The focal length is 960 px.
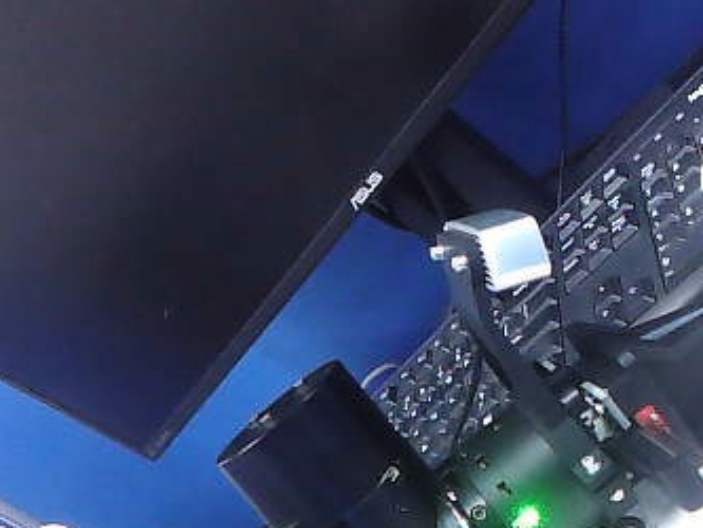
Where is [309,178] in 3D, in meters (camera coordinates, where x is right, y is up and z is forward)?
(-0.025, 0.050, 0.568)

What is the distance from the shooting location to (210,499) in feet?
3.20

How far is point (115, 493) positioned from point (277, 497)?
70.6 cm

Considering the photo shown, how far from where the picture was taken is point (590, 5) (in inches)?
24.39

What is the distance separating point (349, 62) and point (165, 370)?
0.27 meters

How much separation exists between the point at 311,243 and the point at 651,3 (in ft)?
0.88

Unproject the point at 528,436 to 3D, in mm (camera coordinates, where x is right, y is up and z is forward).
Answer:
(67, -65, 360)

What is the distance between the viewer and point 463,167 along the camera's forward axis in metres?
0.61

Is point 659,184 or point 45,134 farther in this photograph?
point 45,134

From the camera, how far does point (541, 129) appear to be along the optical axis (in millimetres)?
674

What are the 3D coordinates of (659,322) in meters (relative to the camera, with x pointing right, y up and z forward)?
(0.131, -0.025, 0.401)

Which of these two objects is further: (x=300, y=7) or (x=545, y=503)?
(x=300, y=7)

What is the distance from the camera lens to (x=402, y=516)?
35.2 centimetres

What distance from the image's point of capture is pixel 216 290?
2.066ft

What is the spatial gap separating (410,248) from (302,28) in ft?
0.92

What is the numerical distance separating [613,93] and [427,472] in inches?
14.51

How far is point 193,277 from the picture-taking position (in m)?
0.63

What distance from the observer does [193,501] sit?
0.98 metres

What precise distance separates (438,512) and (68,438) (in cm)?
68.8

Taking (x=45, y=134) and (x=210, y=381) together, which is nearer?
(x=45, y=134)

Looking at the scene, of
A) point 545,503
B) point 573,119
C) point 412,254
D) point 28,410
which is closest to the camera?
point 545,503

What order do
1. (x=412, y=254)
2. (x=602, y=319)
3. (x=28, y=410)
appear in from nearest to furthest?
(x=602, y=319)
(x=412, y=254)
(x=28, y=410)

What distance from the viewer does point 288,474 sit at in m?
0.35
